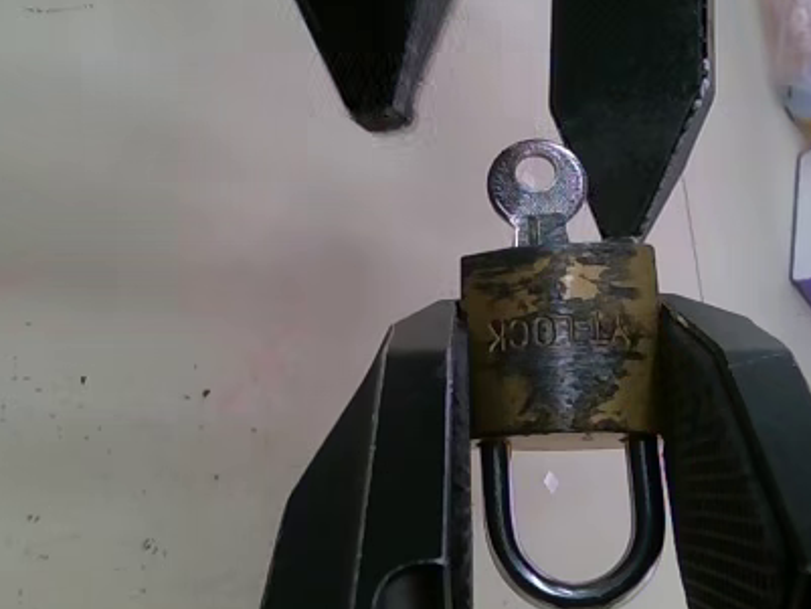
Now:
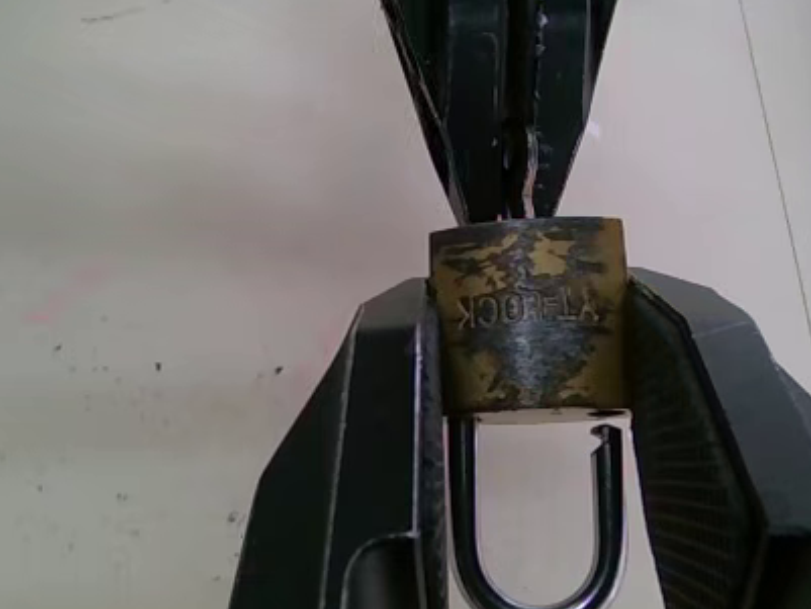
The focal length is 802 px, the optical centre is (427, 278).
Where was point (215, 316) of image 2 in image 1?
[146, 332]
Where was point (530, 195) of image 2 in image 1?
moved
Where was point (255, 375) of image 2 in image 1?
[183, 396]
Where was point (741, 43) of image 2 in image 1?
hidden
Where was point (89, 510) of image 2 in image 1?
out of view
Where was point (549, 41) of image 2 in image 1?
moved
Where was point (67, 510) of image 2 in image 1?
out of view
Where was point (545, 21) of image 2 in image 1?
moved
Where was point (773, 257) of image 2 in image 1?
hidden
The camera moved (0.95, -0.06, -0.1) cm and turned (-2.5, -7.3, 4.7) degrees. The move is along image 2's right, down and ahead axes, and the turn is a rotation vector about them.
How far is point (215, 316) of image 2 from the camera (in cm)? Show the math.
Match in image 1: (146, 332)
Lens distortion: small
Without the rotation = (146, 332) rotated by (2.5, 7.3, -4.7) degrees = (261, 314)
Shift in x = 261 - 215 = 46 px
Pixels from centre = 261 - 427 = -166 px
Depth = (focal length * move right - pixels from centre * move ahead) / shift = (802 * 0.95 - (-166) * (-0.1)) / 46 = (761.9 - 16.6) / 46 = 745.3 / 46 = 16.2 cm
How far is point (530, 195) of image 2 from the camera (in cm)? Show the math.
Match in image 1: it moved, so can't triangulate
Depth by eye ≈ 10.7 cm
